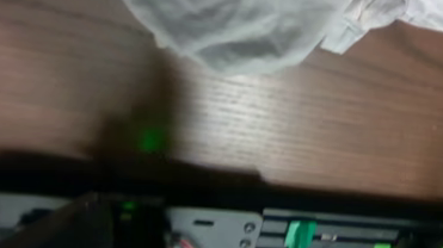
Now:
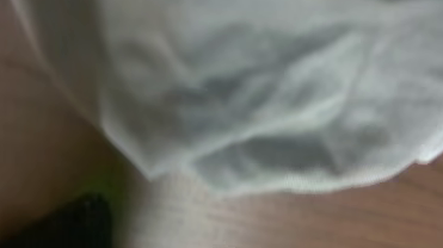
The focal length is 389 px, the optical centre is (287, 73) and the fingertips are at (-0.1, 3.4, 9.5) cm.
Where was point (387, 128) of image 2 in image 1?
[301, 27]
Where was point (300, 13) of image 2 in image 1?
out of view
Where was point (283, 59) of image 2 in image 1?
out of view
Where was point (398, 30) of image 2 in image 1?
out of view
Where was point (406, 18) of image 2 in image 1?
out of view
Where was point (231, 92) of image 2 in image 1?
[214, 14]
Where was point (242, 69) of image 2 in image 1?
[218, 2]
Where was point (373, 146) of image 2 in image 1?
[295, 37]
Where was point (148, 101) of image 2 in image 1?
[175, 20]
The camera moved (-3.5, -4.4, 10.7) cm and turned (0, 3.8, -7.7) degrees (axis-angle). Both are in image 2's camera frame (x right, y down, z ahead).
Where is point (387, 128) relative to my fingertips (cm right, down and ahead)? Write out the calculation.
Same point in image 1: (301, 27)
Lens distortion: small
Without the rotation = (301, 27) rotated by (0, -3.8, 7.7) degrees = (281, 28)
Shift in x = 281 - 387 = -106 px
Pixels from centre = 281 - 287 = -6 px
Depth = (focal length × move right - pixels from centre × move ahead) / shift = (389 × (-3.5) - (-6) × 10.7) / (-106) = (-1361.5 - (-64.2)) / (-106) = -1297.3 / (-106) = 12.2 cm
Right of the camera = (x - centre x) × depth / focal length = (387 - 287) × 12.2 / 389 = 3.1 cm
Down from the camera = (y - centre y) × depth / focal length = (128 - 73) × 12.2 / 389 = 1.7 cm
Offset = (right, down, depth) - fingertips = (3.1, 1.7, 12.2) - (-0.1, 3.4, 9.5) = (3.2, -1.7, 2.7) cm
Between the fingers? no
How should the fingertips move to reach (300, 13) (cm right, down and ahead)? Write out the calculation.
Same point in image 1: out of view, so can't triangulate
Depth by eye ≈ 10.4 cm
Right of the camera = (x - centre x) × depth / focal length = (300 - 287) × 10.4 / 389 = 0.3 cm
Down from the camera = (y - centre y) × depth / focal length = (13 - 73) × 10.4 / 389 = -1.6 cm
Offset = (right, down, depth) - fingertips = (0.3, -1.6, 10.4) - (-0.1, 3.4, 9.5) = (0.4, -5.0, 0.9) cm
Between the fingers? no
